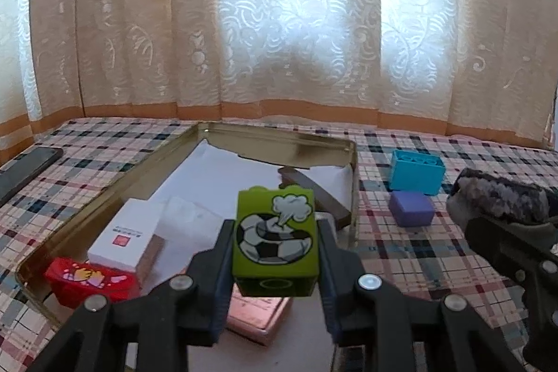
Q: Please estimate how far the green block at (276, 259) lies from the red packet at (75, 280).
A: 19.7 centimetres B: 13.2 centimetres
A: B
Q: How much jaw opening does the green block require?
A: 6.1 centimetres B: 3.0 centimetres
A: B
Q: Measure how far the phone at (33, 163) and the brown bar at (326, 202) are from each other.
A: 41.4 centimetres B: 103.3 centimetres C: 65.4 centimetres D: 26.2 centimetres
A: A
